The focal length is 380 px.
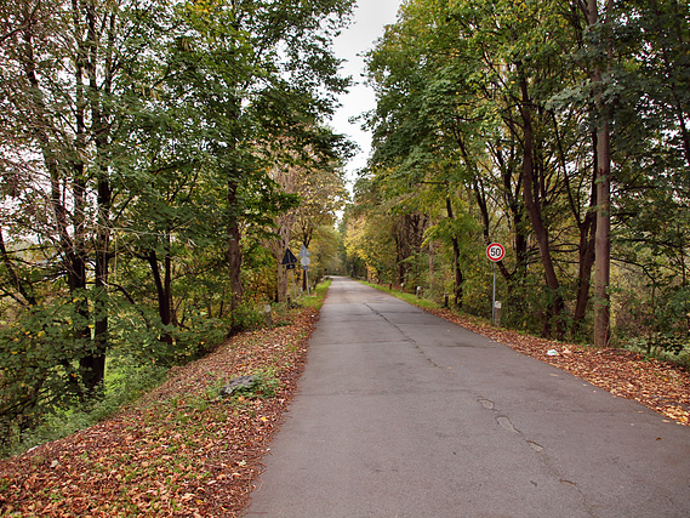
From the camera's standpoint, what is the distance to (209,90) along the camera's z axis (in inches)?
364

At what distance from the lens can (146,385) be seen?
8.23 meters

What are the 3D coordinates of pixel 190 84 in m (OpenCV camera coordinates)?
(-3.72, -4.21, 9.23)

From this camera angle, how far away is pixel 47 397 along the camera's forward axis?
8068 millimetres

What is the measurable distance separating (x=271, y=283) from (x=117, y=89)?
59.6 feet

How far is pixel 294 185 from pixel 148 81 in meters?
13.1

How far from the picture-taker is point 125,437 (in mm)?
4543

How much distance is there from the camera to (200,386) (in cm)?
649

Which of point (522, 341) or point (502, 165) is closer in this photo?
point (522, 341)

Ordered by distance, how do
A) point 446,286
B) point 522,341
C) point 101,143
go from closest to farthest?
1. point 101,143
2. point 522,341
3. point 446,286

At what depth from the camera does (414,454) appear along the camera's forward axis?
391 centimetres

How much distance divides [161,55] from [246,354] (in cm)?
704

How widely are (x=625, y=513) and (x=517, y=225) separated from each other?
1282cm

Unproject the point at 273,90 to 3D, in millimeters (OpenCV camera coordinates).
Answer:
(-2166, -5104, 11583)

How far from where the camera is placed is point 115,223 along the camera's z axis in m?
5.21

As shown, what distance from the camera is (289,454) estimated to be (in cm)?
407

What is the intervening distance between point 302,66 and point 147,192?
26.3ft

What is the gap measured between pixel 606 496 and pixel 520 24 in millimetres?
10611

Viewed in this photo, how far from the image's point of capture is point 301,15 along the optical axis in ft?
39.3

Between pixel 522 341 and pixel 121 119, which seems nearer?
pixel 121 119

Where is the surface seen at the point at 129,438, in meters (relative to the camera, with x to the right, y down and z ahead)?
(-2.53, 2.10, 4.47)

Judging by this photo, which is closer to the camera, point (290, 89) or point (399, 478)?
point (399, 478)

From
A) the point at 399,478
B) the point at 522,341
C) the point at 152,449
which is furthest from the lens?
the point at 522,341
